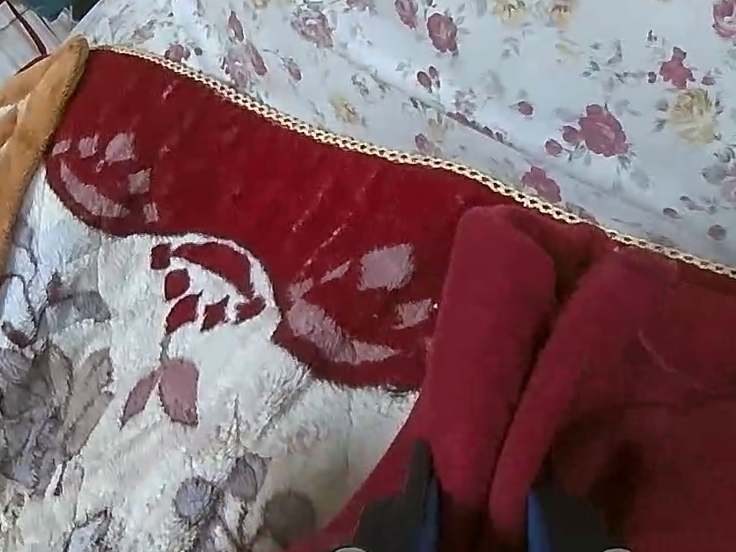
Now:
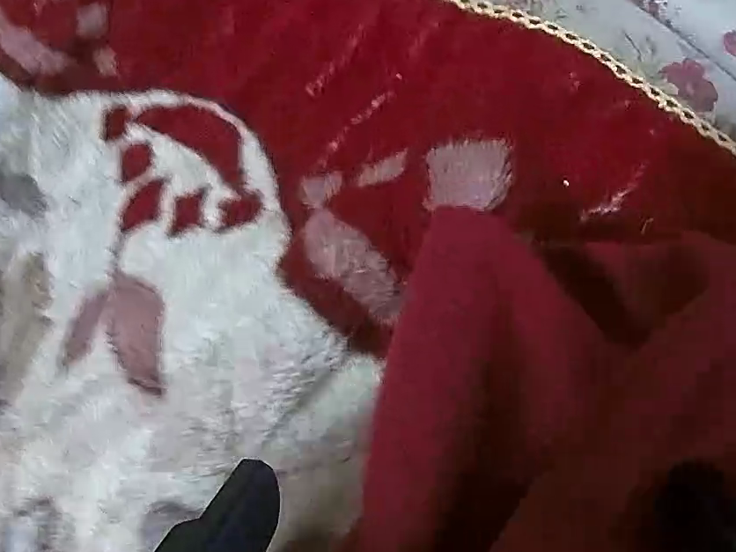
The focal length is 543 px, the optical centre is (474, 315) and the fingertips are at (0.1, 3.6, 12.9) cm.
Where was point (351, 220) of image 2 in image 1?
[315, 302]
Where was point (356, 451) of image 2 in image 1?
[318, 439]
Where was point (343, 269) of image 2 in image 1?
[309, 330]
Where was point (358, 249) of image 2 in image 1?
[318, 317]
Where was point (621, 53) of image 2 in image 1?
[495, 173]
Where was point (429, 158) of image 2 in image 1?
[362, 260]
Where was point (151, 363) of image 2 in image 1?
[188, 408]
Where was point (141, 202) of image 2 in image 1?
[181, 311]
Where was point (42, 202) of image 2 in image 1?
[106, 313]
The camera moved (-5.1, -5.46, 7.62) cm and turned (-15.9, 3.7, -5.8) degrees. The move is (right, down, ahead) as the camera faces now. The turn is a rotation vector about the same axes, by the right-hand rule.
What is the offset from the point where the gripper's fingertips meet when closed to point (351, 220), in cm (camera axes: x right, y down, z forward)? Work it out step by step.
Match in image 1: (315, 302)
Lens distortion: small
Corrected for the turn = (315, 302) rotated by (15.9, -3.7, 5.8) degrees = (277, 125)
Parallax in y = 125 − 220 = -95 px
Pixels from centre = 125 − 315 = -190 px
Depth = (focal length × move down − pixels from centre × move ahead) / parallax = (543 × (-5.46) − (-190) × 7.62) / (-95) = (-2964.78 − (-1447.8)) / (-95) = -1516.98 / (-95) = 16.0 cm
Right of the camera ≈ -3.7 cm
Down from the camera ≈ -2.9 cm
From the fingertips = (right, down, depth) − fingertips = (-3.7, -2.9, 16.0) − (0.1, 3.6, 12.9) = (-3.8, -6.5, 3.1) cm
Between the fingers? no
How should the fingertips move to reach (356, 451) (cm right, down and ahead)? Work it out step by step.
Match in image 1: (318, 439)
Lens distortion: small
Corrected for the turn = (318, 439) rotated by (15.9, -3.7, 5.8) degrees = (279, 269)
Parallax in y = 269 − 451 = -182 px
Pixels from centre = 269 − 315 = -46 px
Depth = (focal length × move down − pixels from centre × move ahead) / parallax = (543 × (-5.46) − (-46) × 7.62) / (-182) = (-2964.78 − (-350.52)) / (-182) = -2614.26 / (-182) = 14.4 cm
Right of the camera ≈ -3.3 cm
Down from the camera ≈ 3.7 cm
From the fingertips = (right, down, depth) − fingertips = (-3.3, 3.7, 14.4) − (0.1, 3.6, 12.9) = (-3.4, 0.1, 1.5) cm
Between the fingers? maybe
